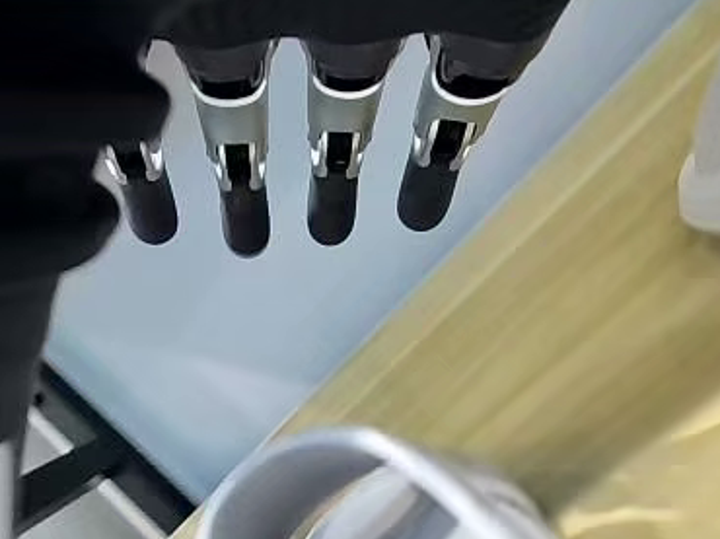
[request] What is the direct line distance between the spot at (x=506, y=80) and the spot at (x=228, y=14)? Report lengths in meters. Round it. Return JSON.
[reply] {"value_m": 0.07}
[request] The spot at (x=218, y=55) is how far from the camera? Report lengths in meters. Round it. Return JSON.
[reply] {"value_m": 0.12}
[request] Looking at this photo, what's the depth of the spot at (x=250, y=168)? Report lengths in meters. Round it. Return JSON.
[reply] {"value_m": 0.17}
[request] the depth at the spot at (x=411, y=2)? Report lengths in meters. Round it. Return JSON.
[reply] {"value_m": 0.08}
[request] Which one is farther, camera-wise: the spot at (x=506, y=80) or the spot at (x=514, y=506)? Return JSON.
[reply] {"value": "spot at (x=514, y=506)"}
